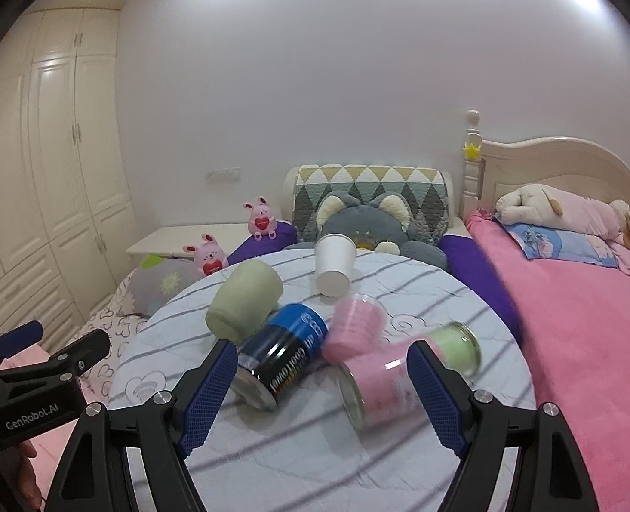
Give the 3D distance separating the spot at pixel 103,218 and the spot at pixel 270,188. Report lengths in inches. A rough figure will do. ~51 in
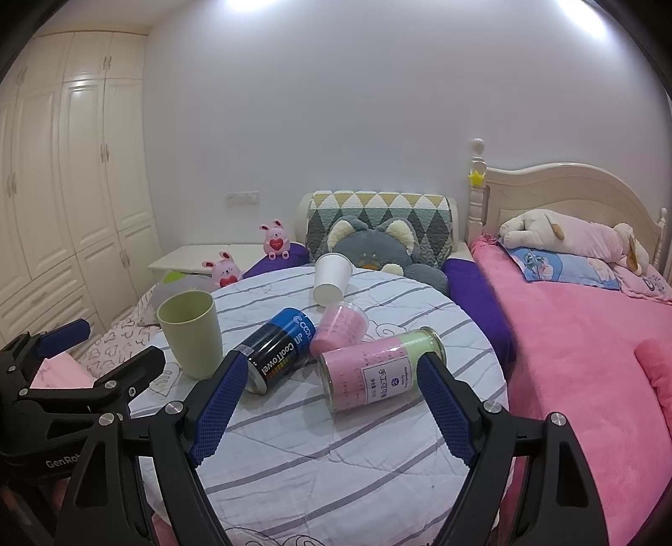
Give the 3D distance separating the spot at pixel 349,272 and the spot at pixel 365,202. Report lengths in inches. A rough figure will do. ~30 in
